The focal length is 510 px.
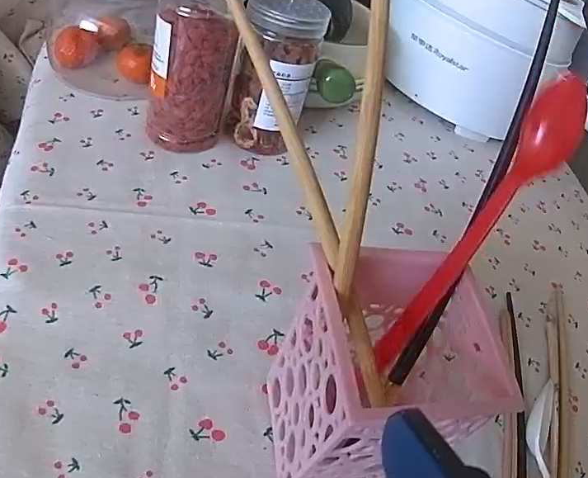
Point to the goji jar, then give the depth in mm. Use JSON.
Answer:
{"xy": [194, 51], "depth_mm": 312}

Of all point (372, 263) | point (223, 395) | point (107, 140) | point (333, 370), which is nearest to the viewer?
point (333, 370)

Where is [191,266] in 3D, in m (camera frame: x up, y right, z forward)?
(-0.016, -0.061, 0.299)

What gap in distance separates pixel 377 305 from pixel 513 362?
0.157m

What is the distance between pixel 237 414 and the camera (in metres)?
0.245

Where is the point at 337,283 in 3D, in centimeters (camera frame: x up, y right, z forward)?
(-1.6, 1.6, 18.6)

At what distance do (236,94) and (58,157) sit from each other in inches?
5.48

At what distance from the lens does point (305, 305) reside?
20.6cm

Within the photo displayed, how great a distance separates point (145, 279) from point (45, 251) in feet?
0.208

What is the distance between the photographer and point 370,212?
1.256 feet

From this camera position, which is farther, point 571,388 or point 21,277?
point 571,388

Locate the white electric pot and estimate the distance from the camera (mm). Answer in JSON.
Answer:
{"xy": [478, 24], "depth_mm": 422}

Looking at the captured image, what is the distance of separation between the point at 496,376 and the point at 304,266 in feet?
0.539

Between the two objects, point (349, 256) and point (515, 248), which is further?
point (515, 248)

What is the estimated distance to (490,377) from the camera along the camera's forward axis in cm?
18.8

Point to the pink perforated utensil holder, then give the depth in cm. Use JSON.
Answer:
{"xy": [360, 414], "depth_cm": 15.3}

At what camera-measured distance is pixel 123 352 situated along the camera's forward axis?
25.0cm

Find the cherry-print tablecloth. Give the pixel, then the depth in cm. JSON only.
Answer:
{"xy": [108, 332], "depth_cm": 25.5}

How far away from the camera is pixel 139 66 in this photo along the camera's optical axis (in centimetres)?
39.2

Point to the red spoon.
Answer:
[494, 215]

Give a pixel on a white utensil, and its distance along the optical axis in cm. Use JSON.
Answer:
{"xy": [540, 437], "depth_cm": 26.7}

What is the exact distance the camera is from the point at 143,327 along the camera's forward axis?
0.865 feet

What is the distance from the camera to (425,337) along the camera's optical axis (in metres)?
0.219
